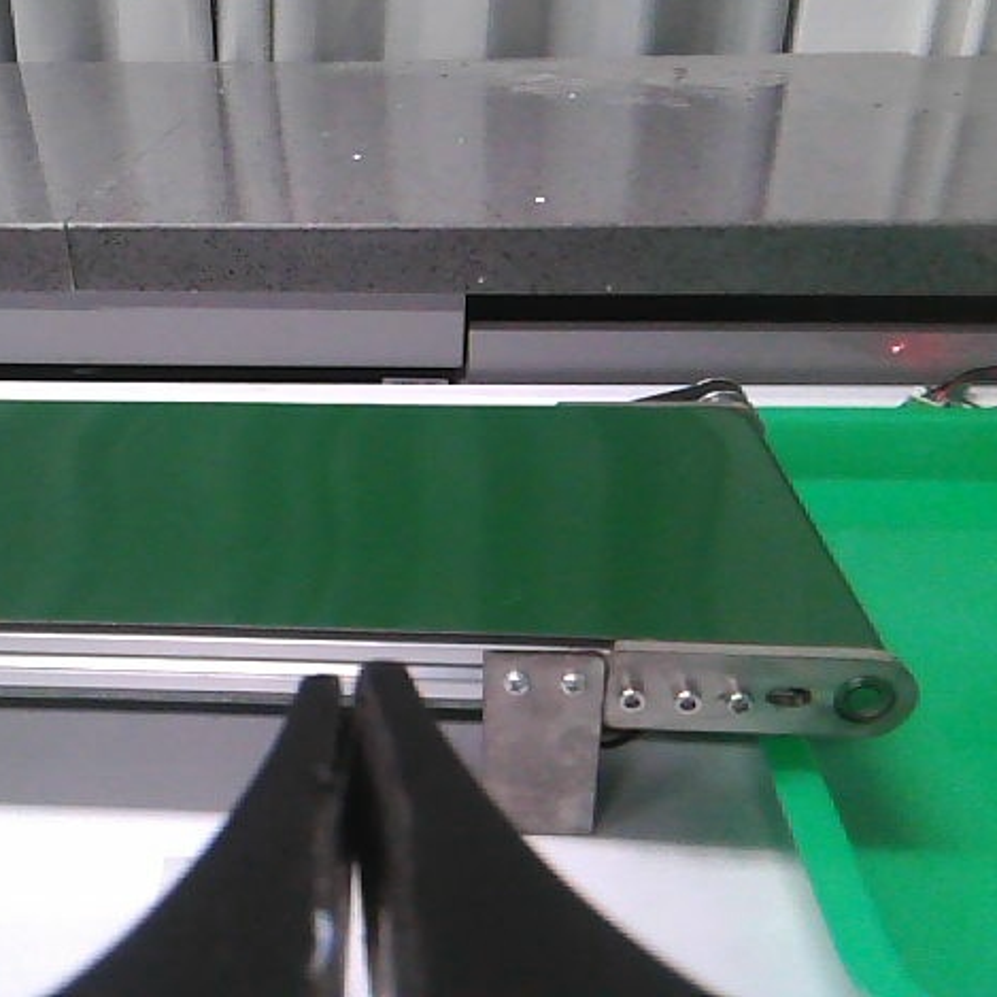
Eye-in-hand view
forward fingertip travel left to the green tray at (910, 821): 152 mm
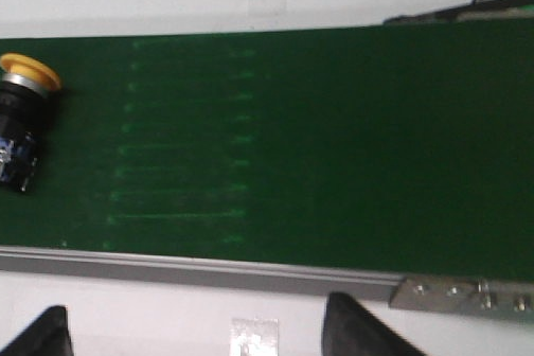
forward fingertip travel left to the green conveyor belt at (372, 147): 174 mm
